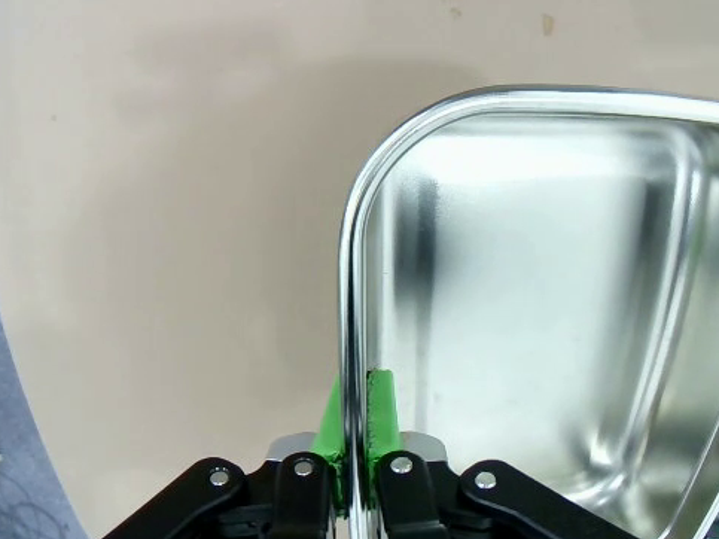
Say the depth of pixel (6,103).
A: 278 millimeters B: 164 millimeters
A: 278 millimeters
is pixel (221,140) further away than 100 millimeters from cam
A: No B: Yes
B: Yes
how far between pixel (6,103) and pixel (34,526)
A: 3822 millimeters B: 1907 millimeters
B: 1907 millimeters
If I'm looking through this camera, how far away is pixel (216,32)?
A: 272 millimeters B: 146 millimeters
A: 272 millimeters
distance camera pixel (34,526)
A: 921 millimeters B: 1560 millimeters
B: 1560 millimeters
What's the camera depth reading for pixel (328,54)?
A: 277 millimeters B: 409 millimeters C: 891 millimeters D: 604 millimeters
A: 277 millimeters
